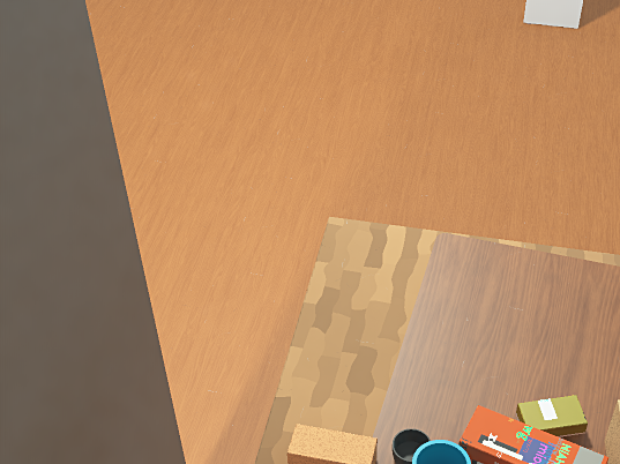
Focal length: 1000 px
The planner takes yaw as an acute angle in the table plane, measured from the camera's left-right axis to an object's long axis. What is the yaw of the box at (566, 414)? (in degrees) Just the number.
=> 8
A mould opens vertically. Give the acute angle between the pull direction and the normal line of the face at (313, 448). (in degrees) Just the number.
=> 0
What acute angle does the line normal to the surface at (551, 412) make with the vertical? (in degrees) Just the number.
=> 0
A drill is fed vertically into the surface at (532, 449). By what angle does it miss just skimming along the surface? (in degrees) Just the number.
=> 90
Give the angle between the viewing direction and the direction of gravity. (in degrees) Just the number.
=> 46
